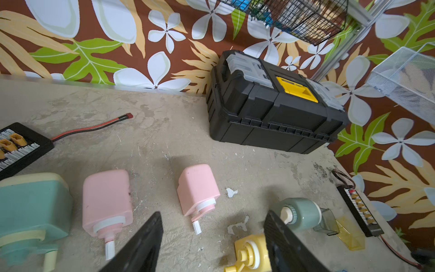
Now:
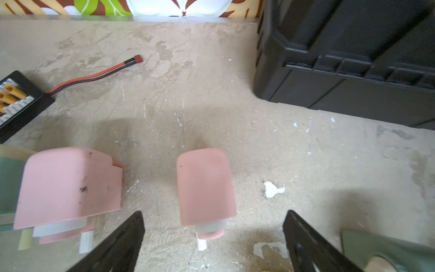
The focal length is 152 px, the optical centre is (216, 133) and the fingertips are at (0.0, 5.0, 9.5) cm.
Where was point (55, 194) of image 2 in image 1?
[114, 197]
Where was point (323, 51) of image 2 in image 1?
[243, 116]
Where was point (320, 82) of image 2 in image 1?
[244, 130]
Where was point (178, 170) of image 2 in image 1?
[187, 176]
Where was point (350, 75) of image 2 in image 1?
[255, 126]
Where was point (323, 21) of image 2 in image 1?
[242, 104]
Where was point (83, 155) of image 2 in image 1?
[127, 173]
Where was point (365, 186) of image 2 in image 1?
[275, 183]
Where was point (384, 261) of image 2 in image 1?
[287, 207]
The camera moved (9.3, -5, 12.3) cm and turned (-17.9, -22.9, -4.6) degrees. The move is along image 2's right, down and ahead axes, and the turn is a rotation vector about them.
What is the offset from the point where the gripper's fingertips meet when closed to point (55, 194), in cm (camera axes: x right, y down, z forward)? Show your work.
In image 1: (114, 197)
Lens distortion: small
Without the rotation = (114, 197) rotated by (17.9, 22.9, 4.6) degrees = (188, 136)
Parallax in x = 188 - 55 = 133 px
Pixels from centre = 188 - 216 = -28 px
Depth = (focal length * move right - pixels from centre * move ahead) / parallax = (152 * 9.3 - (-28) * 12.3) / 133 = (1413.6 - (-344.4)) / 133 = 1758 / 133 = 13.2 cm
Right of the camera ≈ -14.0 cm
Down from the camera ≈ 5.0 cm
From the fingertips = (right, down, depth) - fingertips = (-14.0, 5.0, 13.2) - (0.0, 5.0, 9.5) = (-14.0, 0.0, 3.7) cm
Would the fingertips close on that exact spot? no
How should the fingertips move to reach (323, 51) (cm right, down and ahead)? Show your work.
In image 1: (243, 116)
Lens distortion: small, but non-square pixels can throw off triangulation
Estimated depth ≈ 15.7 cm
Right of the camera ≈ 11.1 cm
Down from the camera ≈ -8.0 cm
From the fingertips = (right, down, depth) - fingertips = (11.1, -8.0, 15.7) - (0.0, 5.0, 9.5) = (11.1, -13.0, 6.2) cm
Would the fingertips close on that exact spot? no
